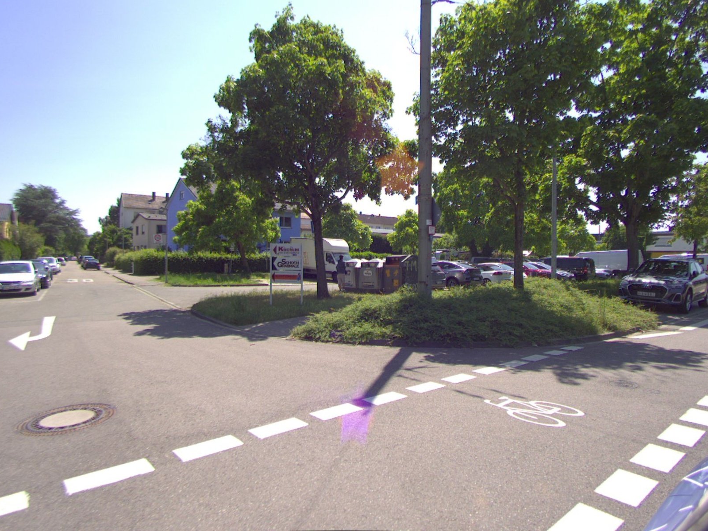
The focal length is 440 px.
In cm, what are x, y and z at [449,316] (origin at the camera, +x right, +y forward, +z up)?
(192, 888, -98)

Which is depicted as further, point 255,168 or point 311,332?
point 255,168

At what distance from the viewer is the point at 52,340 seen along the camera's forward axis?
831 centimetres

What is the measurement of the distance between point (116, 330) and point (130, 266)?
3784cm

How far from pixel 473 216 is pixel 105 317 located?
148 ft

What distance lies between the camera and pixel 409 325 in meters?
8.46

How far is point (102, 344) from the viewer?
780cm

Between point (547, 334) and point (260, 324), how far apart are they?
6.31 m

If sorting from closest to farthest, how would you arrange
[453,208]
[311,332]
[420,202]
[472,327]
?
[472,327] < [311,332] < [420,202] < [453,208]

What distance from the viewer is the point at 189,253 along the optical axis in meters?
30.7

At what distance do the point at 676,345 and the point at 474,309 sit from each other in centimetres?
362

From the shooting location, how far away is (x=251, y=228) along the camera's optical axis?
29663 millimetres

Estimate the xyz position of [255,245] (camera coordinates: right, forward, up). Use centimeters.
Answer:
(-922, 4072, 177)

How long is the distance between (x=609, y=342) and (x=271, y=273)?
9454mm

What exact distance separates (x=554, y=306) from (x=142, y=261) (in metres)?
35.0

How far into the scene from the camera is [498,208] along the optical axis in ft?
73.5

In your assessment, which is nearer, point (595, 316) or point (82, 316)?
point (595, 316)

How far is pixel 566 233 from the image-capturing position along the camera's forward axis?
7238cm

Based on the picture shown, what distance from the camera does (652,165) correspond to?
1900 cm

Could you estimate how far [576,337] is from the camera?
884 centimetres

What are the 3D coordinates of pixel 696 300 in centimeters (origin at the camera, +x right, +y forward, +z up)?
(1094, 1432, -108)

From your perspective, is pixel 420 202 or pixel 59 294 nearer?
pixel 420 202

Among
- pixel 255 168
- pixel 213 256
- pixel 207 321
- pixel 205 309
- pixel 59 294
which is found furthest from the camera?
pixel 213 256
